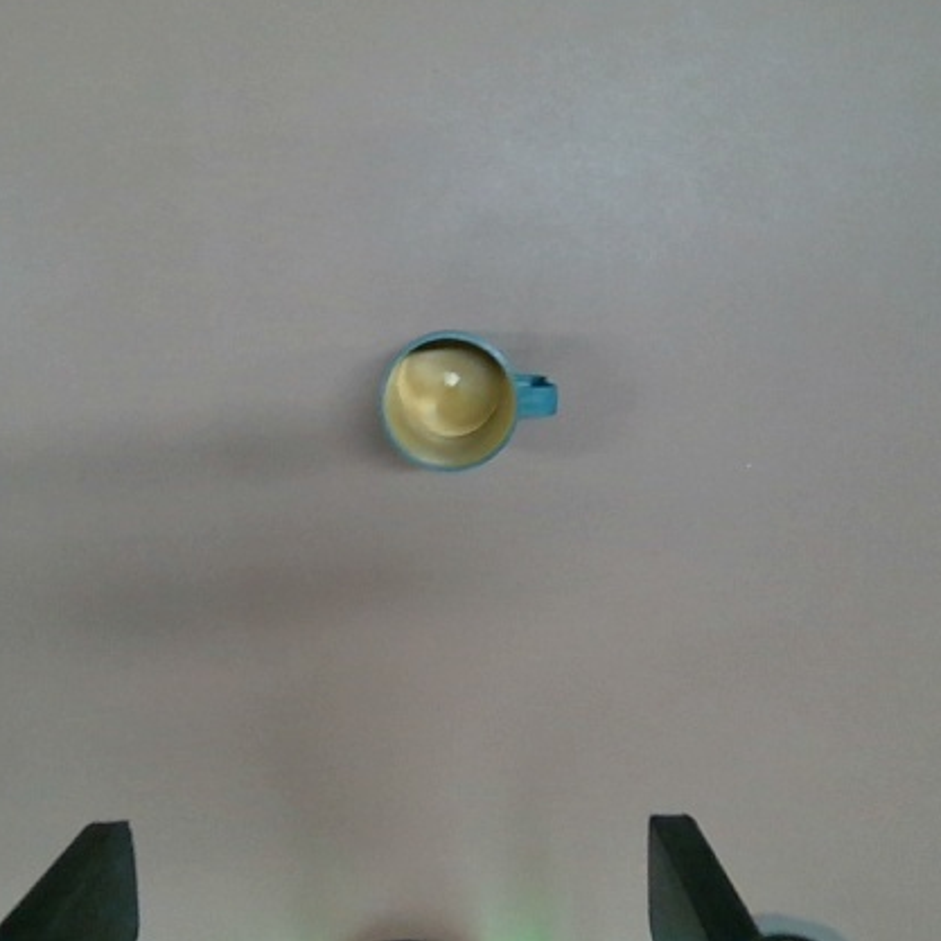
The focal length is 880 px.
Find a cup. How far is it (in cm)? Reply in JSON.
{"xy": [452, 393], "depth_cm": 59.3}
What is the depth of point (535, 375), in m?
0.598
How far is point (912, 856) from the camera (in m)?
0.691
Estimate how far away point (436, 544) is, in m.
0.633
